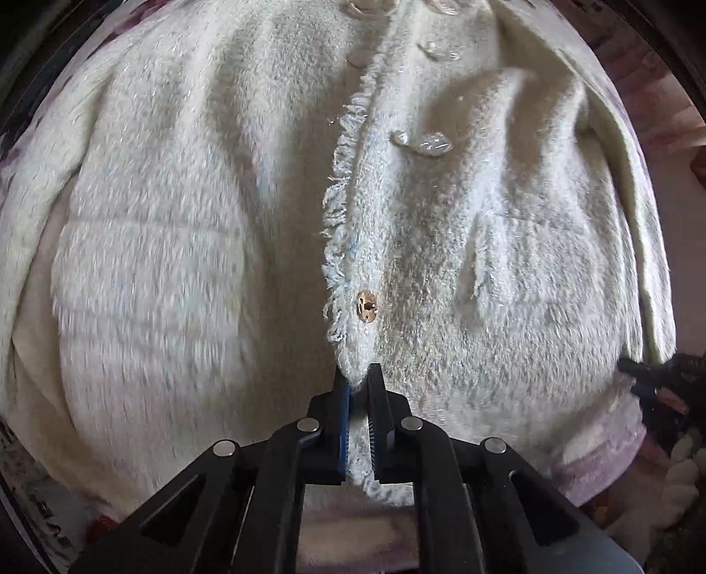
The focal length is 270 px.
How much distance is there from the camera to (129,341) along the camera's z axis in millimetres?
88

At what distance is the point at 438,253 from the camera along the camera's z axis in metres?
0.104

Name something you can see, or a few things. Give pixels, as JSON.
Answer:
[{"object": "jacket", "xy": [177, 265]}]

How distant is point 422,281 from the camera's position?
105 millimetres
